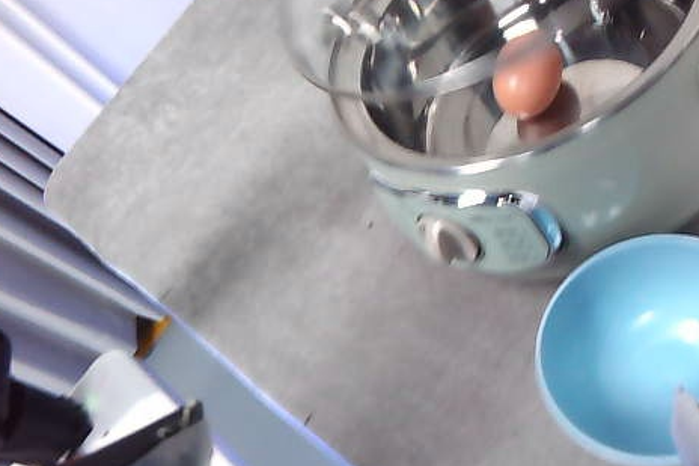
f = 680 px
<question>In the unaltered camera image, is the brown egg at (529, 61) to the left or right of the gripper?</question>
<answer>right</answer>
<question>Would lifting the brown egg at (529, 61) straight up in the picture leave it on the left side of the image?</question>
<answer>no</answer>
